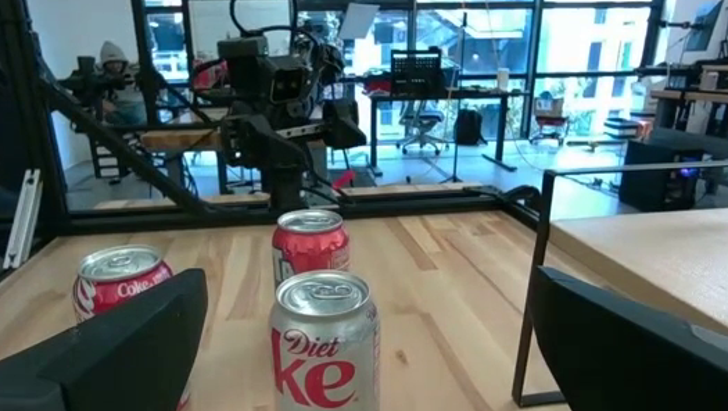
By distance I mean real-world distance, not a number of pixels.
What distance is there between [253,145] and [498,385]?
0.338 metres

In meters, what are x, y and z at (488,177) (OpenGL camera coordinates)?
(0.859, 0.195, -3.199)

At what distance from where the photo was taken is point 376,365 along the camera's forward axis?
258 mm

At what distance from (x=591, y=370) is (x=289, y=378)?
6.95 inches

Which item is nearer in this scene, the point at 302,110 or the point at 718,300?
the point at 718,300

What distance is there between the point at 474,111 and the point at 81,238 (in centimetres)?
345.2

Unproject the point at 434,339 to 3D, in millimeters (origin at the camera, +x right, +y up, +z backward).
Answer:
(66, -126, -427)

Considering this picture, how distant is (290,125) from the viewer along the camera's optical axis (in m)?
0.545

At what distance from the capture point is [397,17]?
12.164ft

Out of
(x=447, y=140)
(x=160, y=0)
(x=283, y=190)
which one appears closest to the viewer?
(x=283, y=190)

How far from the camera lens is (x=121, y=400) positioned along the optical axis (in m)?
0.068

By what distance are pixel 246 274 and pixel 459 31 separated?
3756mm

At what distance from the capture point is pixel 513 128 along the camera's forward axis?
13.179 feet

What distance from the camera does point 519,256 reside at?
0.607 m

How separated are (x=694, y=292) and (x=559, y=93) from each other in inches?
168.87

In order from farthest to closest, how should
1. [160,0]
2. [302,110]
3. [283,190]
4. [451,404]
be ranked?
[160,0]
[283,190]
[302,110]
[451,404]

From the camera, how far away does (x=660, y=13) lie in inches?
160.00

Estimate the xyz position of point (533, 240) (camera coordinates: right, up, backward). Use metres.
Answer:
(0.241, -0.051, -0.661)

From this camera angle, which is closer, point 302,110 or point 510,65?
point 302,110

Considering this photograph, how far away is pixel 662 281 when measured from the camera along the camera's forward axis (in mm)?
217

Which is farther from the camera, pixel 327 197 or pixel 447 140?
pixel 447 140

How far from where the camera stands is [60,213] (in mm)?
660

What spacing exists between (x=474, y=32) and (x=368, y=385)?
4.040 m
